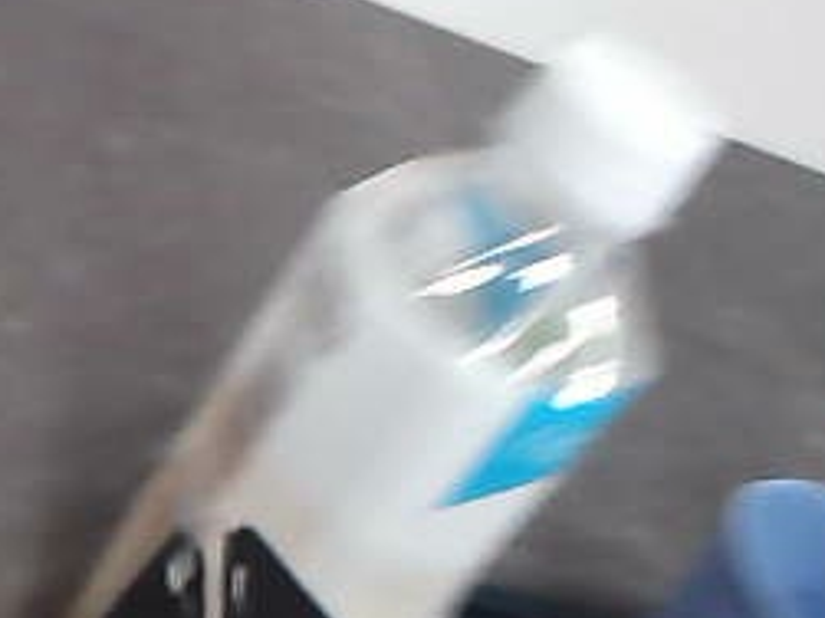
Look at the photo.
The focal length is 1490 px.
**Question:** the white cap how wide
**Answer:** 0.03 m.

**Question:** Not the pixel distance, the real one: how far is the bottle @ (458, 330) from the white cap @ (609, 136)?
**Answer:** 0.04 m.

